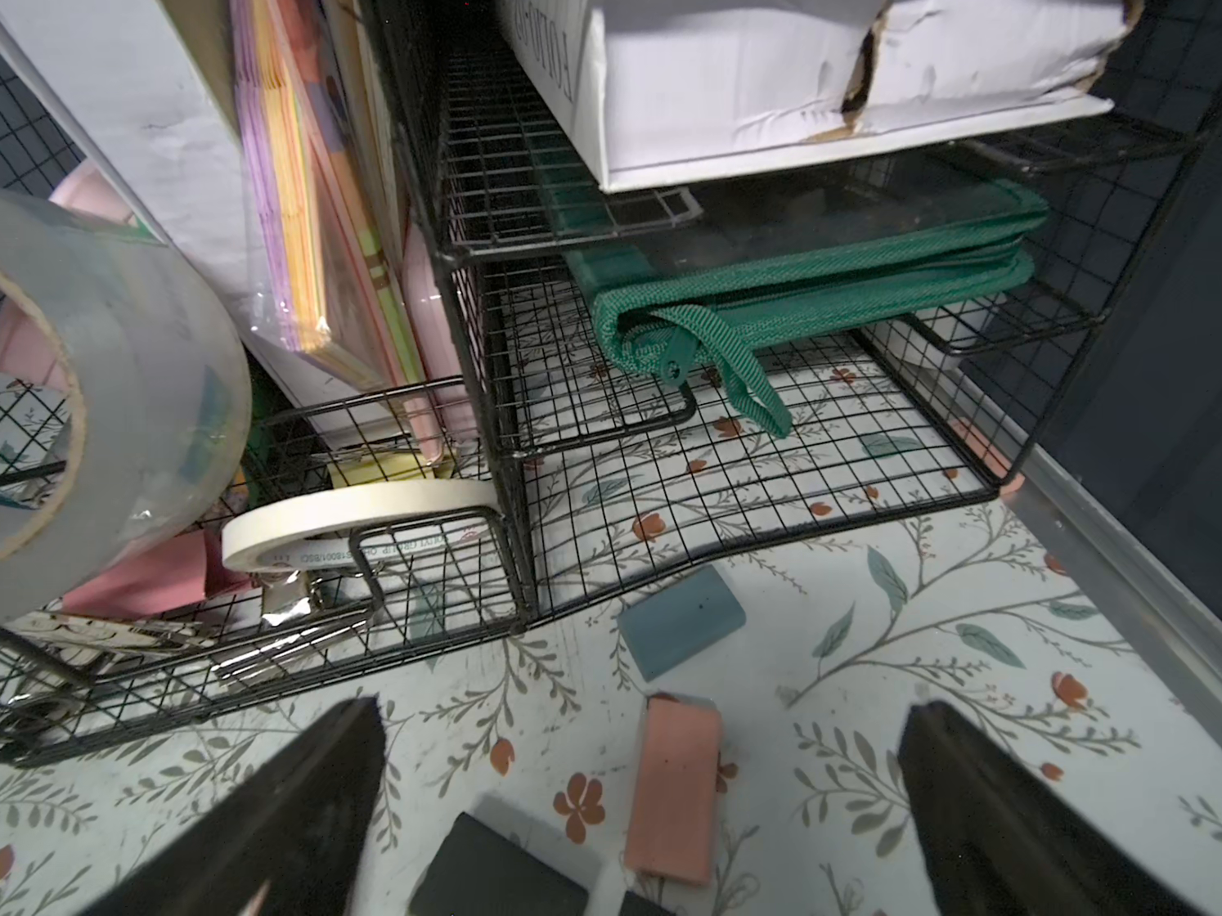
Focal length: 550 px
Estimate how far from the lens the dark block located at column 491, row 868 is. 157mm.
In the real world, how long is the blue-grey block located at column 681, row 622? 44mm.
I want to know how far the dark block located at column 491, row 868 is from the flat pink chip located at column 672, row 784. 56mm.
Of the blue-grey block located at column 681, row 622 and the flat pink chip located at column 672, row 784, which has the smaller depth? The flat pink chip.
